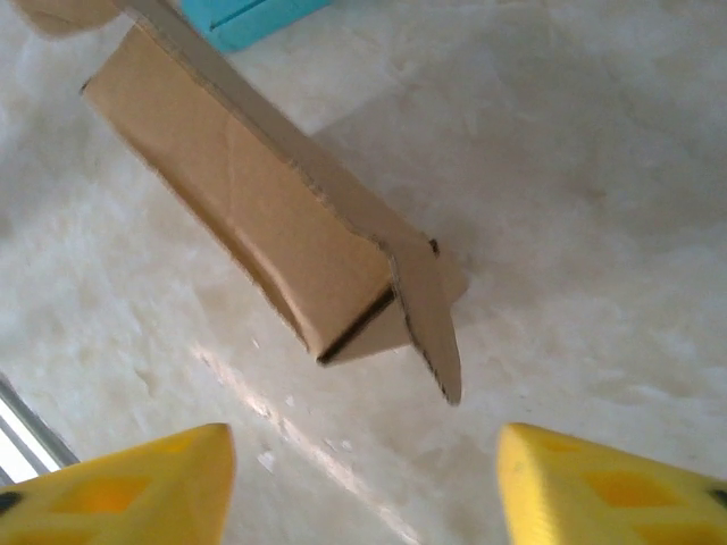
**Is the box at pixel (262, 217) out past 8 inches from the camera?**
Nope

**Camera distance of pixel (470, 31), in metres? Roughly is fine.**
0.29 metres

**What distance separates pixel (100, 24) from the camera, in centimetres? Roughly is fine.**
17 centimetres

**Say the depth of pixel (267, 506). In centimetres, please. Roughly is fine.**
29 centimetres

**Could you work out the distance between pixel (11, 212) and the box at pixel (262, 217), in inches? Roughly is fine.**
14 inches

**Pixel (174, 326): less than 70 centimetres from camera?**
Yep

